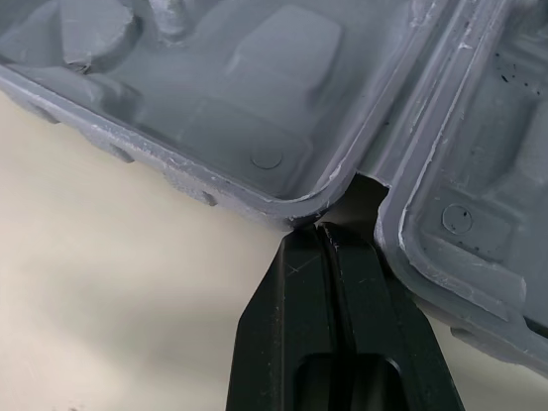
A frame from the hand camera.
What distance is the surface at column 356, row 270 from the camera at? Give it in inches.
I'd say 2.9 in.
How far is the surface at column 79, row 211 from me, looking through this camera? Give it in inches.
It's roughly 3.8 in from the lens.
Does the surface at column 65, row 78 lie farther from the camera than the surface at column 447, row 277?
yes
